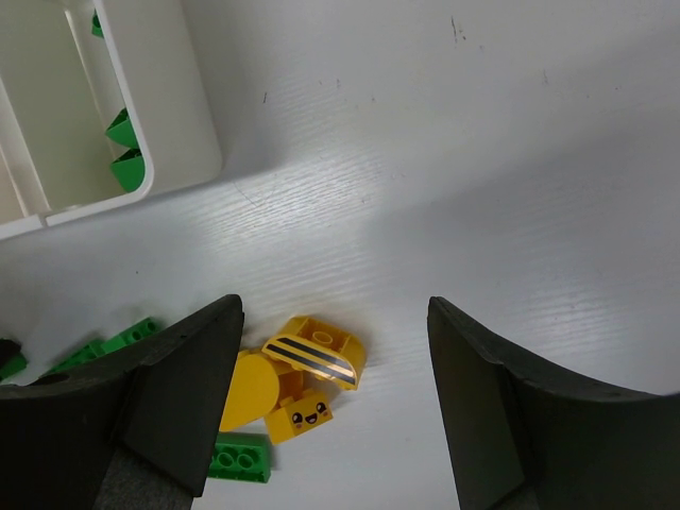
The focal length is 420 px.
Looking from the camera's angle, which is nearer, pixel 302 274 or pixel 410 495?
pixel 302 274

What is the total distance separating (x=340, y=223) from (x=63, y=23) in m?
0.214

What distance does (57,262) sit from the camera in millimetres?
312

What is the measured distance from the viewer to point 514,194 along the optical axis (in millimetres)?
239

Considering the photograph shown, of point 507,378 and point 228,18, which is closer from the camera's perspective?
point 507,378

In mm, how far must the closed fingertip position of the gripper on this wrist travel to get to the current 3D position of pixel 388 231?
117

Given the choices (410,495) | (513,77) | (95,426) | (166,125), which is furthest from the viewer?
(410,495)

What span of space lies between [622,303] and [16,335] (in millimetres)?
441

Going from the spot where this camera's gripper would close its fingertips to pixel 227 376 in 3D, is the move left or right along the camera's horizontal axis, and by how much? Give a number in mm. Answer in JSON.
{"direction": "left", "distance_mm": 33}

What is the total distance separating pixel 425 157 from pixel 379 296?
0.091 meters

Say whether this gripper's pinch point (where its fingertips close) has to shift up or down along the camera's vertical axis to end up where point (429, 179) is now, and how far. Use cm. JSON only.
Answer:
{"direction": "up", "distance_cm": 6.2}

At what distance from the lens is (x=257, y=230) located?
10.81 inches

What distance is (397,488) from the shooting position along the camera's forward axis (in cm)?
29.7

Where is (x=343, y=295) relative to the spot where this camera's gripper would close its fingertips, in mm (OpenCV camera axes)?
(2, 10, 123)

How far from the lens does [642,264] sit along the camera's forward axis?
0.233 meters

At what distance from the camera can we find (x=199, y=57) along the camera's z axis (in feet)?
0.841

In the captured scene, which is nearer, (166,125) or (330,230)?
(166,125)

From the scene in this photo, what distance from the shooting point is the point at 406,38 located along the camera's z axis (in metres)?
0.232

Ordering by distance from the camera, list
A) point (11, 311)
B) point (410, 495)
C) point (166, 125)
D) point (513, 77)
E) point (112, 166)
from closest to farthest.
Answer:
point (166, 125), point (513, 77), point (112, 166), point (410, 495), point (11, 311)

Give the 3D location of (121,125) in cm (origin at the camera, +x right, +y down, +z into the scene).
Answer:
(-13.0, -7.2, 23.6)

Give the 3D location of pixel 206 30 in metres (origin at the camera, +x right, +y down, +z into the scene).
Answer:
(-0.087, -0.135, 0.252)

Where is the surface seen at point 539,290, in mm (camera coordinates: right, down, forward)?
(113, 23, 247)

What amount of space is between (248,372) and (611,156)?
24.5 centimetres

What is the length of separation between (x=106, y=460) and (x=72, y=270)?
29.6cm

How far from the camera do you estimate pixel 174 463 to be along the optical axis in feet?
0.306

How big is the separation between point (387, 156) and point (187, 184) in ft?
0.377

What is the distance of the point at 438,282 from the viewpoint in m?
0.258
